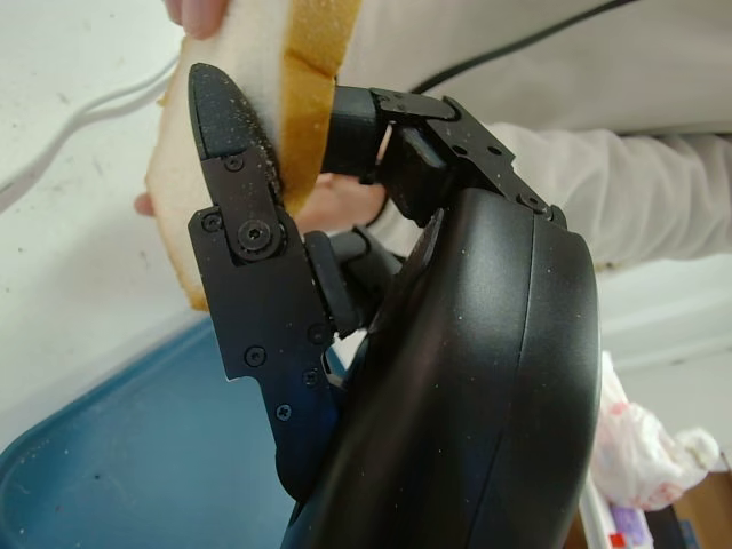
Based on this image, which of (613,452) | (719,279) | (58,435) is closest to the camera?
(58,435)

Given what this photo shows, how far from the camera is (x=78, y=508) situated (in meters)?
0.16

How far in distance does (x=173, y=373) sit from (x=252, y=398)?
0.202 feet

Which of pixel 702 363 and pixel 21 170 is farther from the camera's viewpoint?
pixel 702 363

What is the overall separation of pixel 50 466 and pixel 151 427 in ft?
0.15

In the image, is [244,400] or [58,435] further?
[244,400]

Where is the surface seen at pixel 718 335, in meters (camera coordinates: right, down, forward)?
(2.654, 0.480, 2.449)

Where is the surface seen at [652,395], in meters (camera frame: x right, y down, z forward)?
(2.180, 0.920, 2.500)

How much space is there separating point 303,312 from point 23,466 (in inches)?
7.11

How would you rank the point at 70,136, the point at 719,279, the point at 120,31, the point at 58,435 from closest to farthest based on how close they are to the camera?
the point at 58,435 < the point at 70,136 < the point at 120,31 < the point at 719,279

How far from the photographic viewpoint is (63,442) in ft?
0.54

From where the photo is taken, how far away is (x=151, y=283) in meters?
0.23

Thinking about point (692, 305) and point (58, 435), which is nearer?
point (58, 435)

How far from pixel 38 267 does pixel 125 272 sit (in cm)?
4.3

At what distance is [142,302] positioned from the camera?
0.22 metres

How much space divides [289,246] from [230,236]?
12mm

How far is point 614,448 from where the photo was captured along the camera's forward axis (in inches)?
39.89

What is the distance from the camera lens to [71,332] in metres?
0.18

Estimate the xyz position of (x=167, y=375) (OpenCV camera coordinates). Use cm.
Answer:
(-11.8, 6.6, 21.4)

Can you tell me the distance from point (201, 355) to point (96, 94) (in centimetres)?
20.5

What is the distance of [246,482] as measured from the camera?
0.740 feet

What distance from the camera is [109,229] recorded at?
0.22 meters

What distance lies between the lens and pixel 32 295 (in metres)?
0.18
